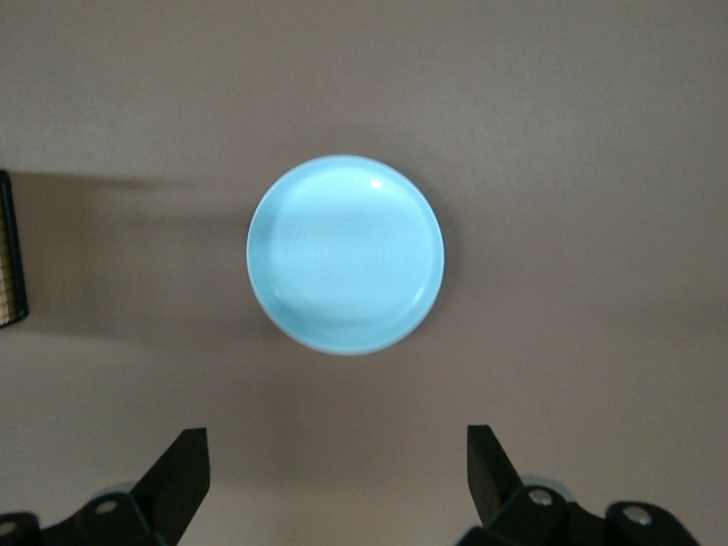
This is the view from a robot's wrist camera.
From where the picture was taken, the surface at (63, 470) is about 20 inches away.
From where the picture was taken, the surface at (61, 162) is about 17 inches away.
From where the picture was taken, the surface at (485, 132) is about 15 inches away.
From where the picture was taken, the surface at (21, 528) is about 4 inches away.
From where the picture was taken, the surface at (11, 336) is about 19 inches away.
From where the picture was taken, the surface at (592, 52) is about 14 inches away.
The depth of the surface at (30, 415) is 20 inches.
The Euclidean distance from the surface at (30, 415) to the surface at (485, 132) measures 23 inches.
